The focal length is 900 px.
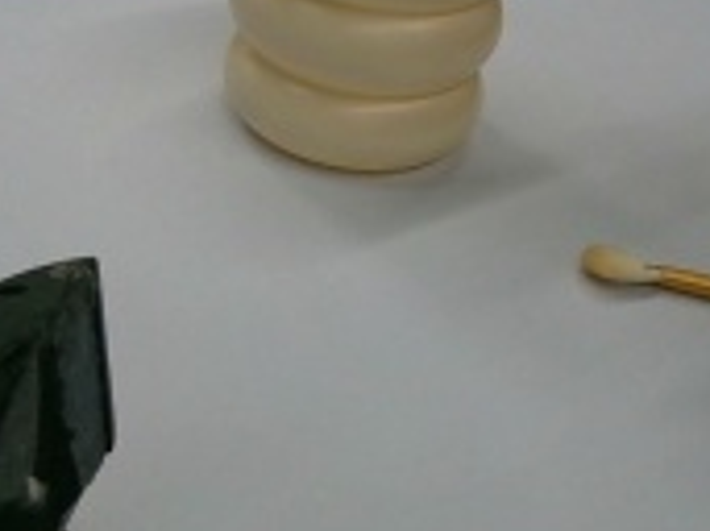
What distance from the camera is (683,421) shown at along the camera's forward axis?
267 millimetres

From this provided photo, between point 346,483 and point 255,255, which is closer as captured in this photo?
point 346,483

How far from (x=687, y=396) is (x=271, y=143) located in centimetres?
17.2

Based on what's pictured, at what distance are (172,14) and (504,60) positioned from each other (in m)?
0.161

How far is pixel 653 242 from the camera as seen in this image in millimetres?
337

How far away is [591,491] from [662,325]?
0.263ft

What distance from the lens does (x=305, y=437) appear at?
243mm

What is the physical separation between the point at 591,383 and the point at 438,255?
70mm

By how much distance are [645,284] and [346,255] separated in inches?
4.16

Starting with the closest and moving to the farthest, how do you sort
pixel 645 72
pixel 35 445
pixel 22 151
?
1. pixel 35 445
2. pixel 22 151
3. pixel 645 72

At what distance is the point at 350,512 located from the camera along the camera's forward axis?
0.227m

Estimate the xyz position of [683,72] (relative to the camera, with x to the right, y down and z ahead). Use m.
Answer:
(0.169, -0.099, 0.456)

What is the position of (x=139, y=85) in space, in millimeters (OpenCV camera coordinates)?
(-89, -74, 372)

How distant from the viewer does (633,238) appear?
336mm

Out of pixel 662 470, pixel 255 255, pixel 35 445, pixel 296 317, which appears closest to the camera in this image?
pixel 35 445

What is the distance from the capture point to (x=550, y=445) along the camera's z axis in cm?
25.3

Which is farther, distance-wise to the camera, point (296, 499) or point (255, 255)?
point (255, 255)

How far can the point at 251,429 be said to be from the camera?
0.242m

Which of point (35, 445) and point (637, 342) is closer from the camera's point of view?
point (35, 445)

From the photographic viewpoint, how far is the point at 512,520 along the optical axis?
23.1cm

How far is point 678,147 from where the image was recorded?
395 mm

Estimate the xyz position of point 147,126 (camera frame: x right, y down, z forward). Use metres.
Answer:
(-0.079, -0.054, 0.347)

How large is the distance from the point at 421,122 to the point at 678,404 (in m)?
0.131
